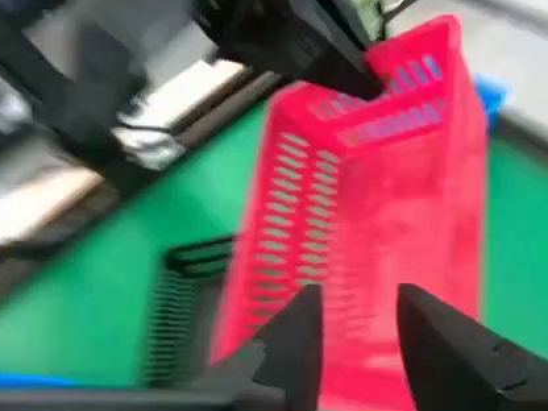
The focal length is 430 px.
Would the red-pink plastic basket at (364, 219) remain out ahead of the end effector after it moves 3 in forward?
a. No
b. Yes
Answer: b.
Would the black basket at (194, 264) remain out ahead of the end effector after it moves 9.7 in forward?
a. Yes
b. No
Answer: a.
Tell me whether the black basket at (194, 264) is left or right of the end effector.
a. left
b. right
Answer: a.
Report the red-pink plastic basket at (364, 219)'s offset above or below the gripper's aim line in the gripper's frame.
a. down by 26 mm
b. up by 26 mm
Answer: a.
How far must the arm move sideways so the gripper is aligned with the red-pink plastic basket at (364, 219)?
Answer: right by 16 mm
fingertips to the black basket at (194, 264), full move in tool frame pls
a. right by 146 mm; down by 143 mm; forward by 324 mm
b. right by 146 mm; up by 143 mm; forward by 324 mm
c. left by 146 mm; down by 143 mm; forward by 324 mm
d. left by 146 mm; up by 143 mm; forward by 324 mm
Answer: c.
